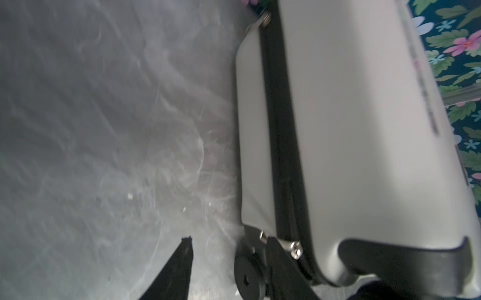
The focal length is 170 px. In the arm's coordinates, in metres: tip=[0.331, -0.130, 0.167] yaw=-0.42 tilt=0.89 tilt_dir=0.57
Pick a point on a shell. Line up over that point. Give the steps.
Shell: at (351, 130)
Where the gripper would land: (164, 217)
Gap right in the picture ≈ 0.102 m
Gap up in the picture ≈ 0.076 m
Picture right, in the arm's axes = (cos(yaw), sin(yaw)) = (cos(-0.42), sin(-0.42)) = (0.913, -0.408)
Picture up, in the arm's axes = (-sin(yaw), cos(yaw)) = (0.408, 0.913)
Move = gap right * picture right + gap up * picture up = 0.102 * (0.913, -0.408) + 0.076 * (0.408, 0.913) = (0.124, 0.028) m
Target = tip + move = (0.331, -0.130) + (0.124, 0.028) = (0.455, -0.102) m
Distance to move = sqrt(0.124^2 + 0.028^2) = 0.127 m
Lined up to begin with (within 0.02 m)? 0.127 >= 0.02, so no
